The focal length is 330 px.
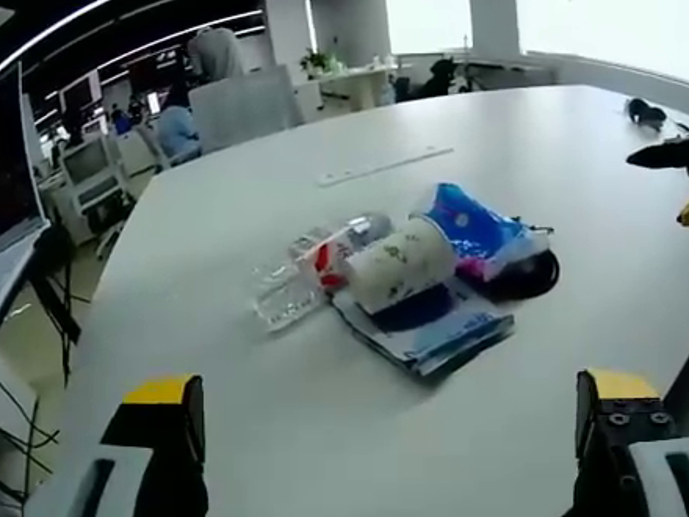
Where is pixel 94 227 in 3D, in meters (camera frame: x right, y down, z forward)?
(-2.452, -0.246, 2.543)

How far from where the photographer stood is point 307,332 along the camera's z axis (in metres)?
0.31

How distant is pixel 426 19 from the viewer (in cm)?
313.3

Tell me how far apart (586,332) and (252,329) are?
320 mm

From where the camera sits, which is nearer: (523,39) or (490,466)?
(490,466)

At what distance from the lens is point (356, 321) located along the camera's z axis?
0.966ft

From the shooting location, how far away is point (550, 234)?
35.6 cm

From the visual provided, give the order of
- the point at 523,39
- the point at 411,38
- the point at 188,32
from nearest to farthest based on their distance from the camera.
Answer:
the point at 523,39 → the point at 411,38 → the point at 188,32

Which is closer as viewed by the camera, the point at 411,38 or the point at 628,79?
the point at 628,79

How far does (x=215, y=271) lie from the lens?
425 mm

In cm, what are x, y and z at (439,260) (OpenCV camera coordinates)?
(7.9, 0.2, 26.8)

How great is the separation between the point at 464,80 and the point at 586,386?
127.90 inches

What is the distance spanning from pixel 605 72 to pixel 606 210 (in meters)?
2.31

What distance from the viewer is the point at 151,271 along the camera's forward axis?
457 mm

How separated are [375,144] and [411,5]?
387.9cm

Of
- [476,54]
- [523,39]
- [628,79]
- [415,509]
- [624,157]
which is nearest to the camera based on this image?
[415,509]

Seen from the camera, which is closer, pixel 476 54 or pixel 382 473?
pixel 382 473

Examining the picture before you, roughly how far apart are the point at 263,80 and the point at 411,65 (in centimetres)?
203.1

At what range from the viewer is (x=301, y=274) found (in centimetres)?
32.2

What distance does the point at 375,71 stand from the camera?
3072mm

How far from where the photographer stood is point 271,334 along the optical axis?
0.32 metres

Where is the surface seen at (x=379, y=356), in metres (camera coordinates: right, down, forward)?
(0.029, 0.083, 0.271)

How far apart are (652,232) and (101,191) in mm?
3036
